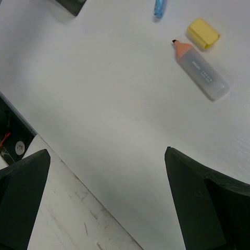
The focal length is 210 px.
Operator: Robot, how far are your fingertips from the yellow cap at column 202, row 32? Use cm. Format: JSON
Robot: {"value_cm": 21.2}
